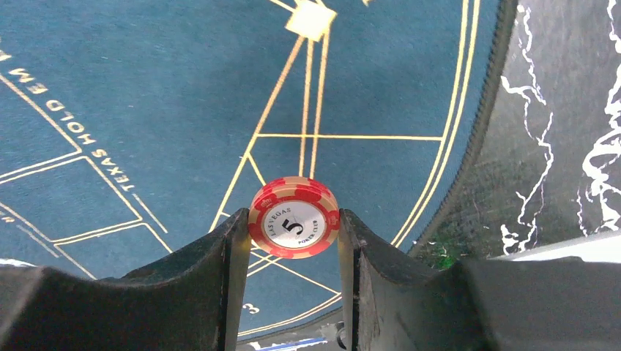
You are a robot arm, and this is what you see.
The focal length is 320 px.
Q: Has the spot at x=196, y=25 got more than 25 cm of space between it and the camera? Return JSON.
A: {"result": false}
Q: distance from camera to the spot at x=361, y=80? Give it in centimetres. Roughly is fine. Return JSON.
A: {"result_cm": 16}
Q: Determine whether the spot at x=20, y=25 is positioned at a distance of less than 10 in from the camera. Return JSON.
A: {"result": true}
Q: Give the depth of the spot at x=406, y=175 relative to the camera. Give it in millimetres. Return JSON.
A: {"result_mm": 202}
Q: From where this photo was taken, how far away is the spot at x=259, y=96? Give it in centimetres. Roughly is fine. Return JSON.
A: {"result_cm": 17}
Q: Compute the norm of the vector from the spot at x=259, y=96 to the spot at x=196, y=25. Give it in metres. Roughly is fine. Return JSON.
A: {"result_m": 0.04}
